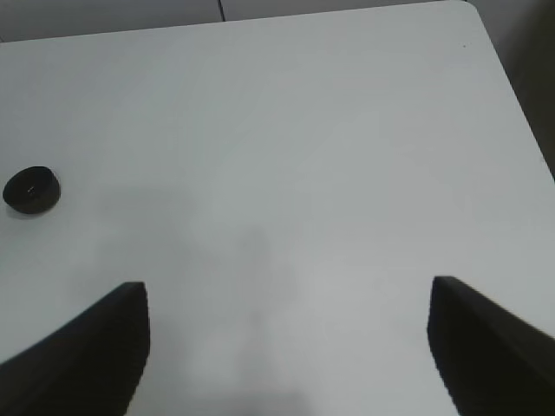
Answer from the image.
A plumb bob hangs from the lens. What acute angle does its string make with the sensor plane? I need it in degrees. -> 58
